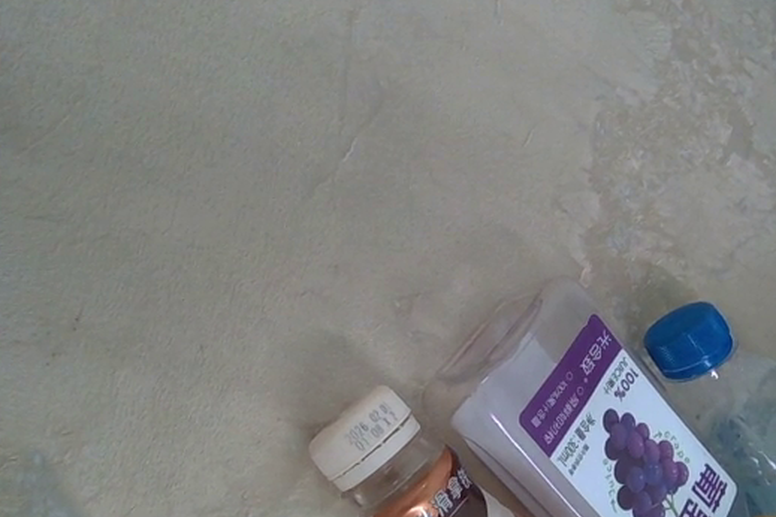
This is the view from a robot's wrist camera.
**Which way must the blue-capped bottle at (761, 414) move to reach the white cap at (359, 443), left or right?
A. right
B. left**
B

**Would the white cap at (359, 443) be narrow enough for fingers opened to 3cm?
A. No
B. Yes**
B

